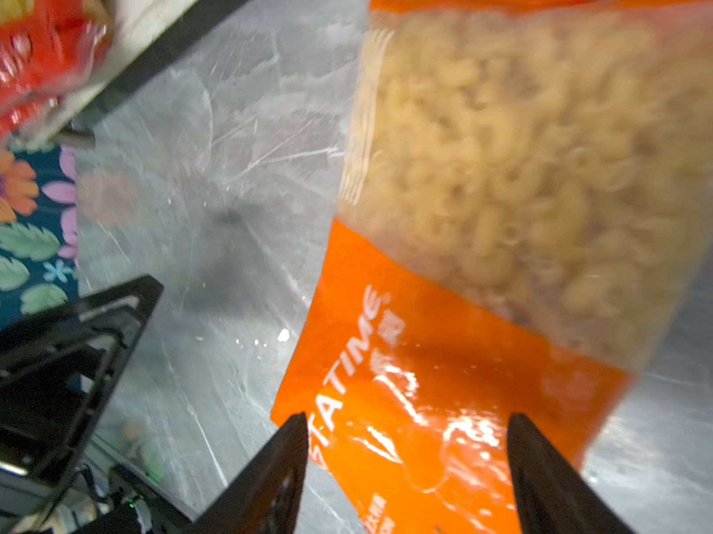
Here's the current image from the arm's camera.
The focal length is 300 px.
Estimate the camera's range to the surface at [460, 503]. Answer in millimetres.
118 millimetres.

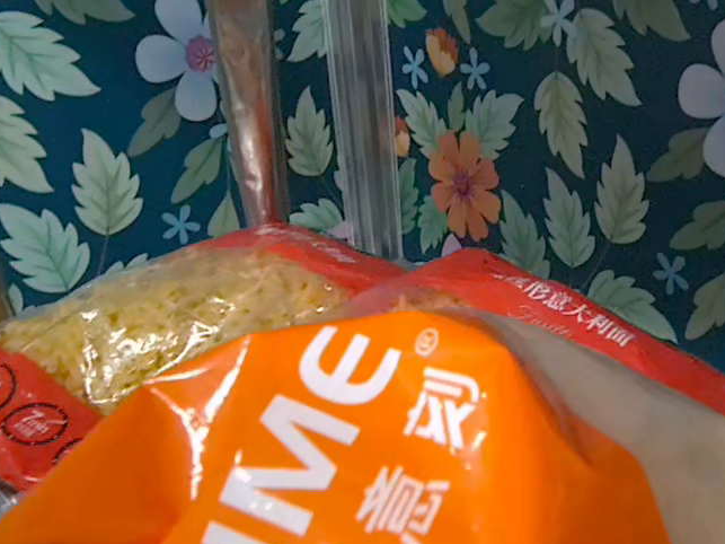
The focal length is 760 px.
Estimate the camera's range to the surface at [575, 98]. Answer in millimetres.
514 millimetres.

